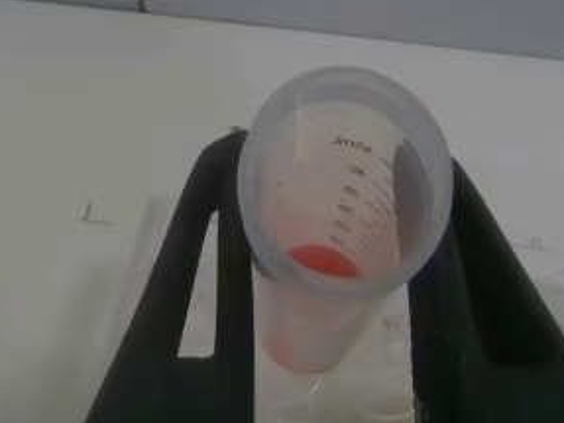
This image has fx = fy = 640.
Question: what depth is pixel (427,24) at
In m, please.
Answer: 0.396 m

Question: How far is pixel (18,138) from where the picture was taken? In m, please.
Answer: 0.378 m

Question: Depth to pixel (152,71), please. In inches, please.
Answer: 15.7 in

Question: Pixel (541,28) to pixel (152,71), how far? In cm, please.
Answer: 24.1 cm

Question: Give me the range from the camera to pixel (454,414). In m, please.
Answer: 0.082 m

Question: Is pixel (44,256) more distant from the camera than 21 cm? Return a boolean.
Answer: True

